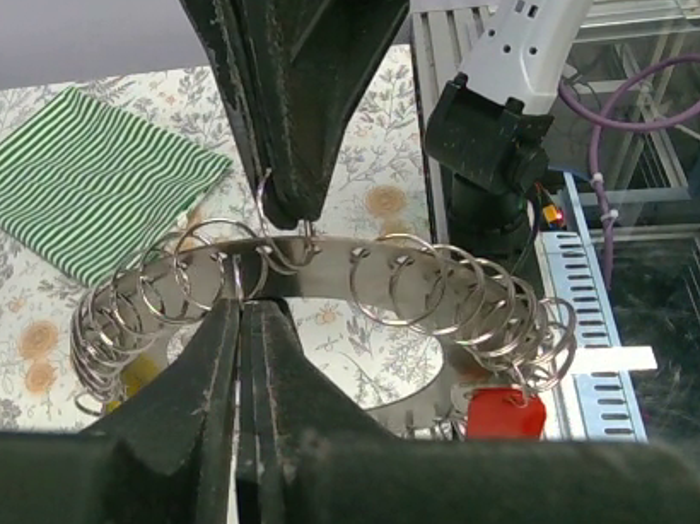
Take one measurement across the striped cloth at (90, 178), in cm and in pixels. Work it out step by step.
True size ≈ 19.4 cm
Edge pixels: (24, 245), (147, 122)
Size in the image = √((147 - 24)² + (245 - 122)²) = 174 px
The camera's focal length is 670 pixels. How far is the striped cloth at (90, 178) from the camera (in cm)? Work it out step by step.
Depth = focal length × true size / size in the image = 670 × 19.4 / 174 = 74.7 cm
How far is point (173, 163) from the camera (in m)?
0.717
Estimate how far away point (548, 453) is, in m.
0.033
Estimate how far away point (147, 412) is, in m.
0.083
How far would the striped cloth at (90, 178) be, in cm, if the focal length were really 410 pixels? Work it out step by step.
Depth = focal length × true size / size in the image = 410 × 19.4 / 174 = 45.7 cm
